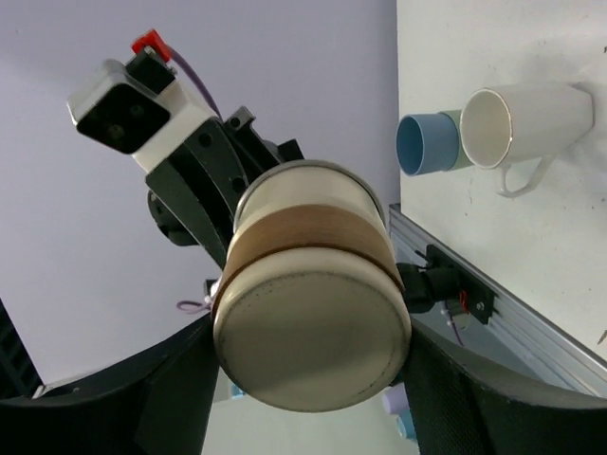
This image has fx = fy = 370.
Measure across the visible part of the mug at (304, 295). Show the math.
True span ≈ 9.0 cm
Edges: (277, 167), (328, 409)
Span in the image = √((328 − 277)² + (409 − 167)²) = 247 px
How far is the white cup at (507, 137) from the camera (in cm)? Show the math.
True span ≈ 11.9 cm
Edges: (480, 167), (557, 83)
Span in the image = √((557 − 480)² + (167 − 83)²) = 114 px
Depth = focal length × true span ÷ span in the image = 370 × 11.9 ÷ 114 = 38.6 cm
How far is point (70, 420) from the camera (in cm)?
5.3
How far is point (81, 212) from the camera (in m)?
0.776
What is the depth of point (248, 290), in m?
0.097
